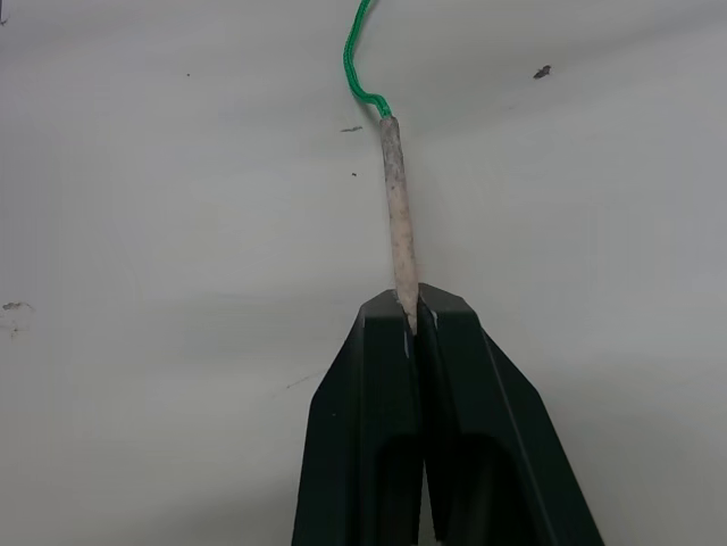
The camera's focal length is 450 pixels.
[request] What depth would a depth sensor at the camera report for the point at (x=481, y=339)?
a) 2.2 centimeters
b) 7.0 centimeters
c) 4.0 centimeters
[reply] b
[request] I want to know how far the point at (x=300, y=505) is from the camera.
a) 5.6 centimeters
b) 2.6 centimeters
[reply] a
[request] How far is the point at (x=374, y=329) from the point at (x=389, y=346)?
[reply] 0.5 centimeters
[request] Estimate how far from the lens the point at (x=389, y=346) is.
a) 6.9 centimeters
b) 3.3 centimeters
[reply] a
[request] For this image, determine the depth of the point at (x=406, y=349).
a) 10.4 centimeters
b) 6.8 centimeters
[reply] b
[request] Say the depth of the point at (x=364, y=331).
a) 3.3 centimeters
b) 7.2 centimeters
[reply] b
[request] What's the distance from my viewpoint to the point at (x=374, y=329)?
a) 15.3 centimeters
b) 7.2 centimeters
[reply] b
